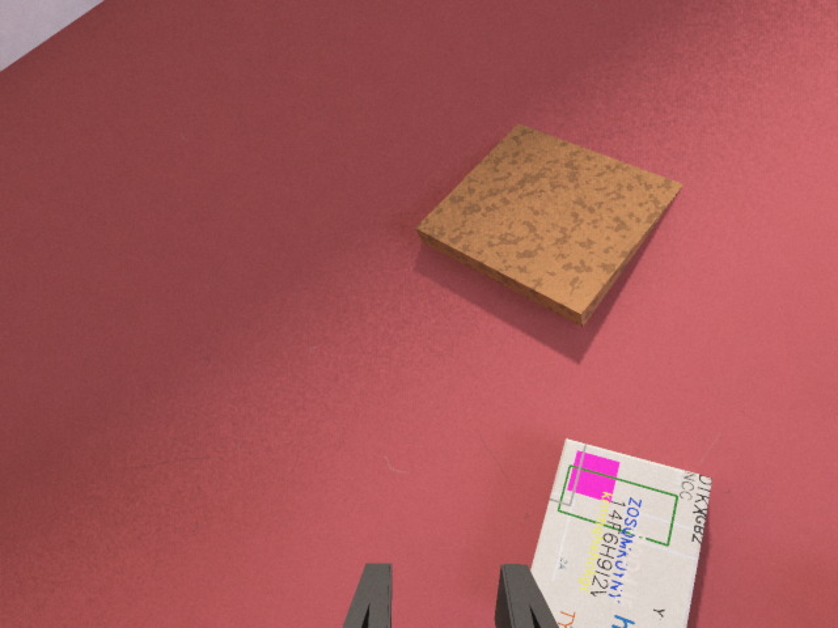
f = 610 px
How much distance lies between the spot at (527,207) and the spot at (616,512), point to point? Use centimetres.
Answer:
Roughly 11.2cm
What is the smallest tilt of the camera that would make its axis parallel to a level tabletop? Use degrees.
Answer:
Roughly 58 deg
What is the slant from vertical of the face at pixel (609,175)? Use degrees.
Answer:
Roughly 82 deg
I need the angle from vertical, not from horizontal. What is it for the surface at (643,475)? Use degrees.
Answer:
Roughly 90 deg
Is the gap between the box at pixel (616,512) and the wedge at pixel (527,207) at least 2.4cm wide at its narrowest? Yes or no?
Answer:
Yes
